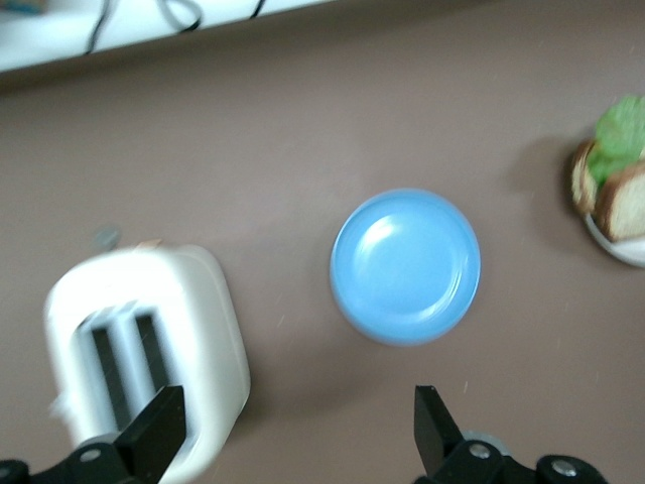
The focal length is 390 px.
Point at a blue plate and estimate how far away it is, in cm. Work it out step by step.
Location: (406, 262)
Endpoints: (331, 267), (480, 267)
Apparent size = 480 - 331 = 149 px
Physical size: about 20.1 cm
Depth = focal length * physical size / apparent size = 390 * 20.1 / 149 = 52.6 cm
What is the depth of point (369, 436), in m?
0.526
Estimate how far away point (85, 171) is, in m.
0.515
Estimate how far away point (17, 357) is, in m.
0.503
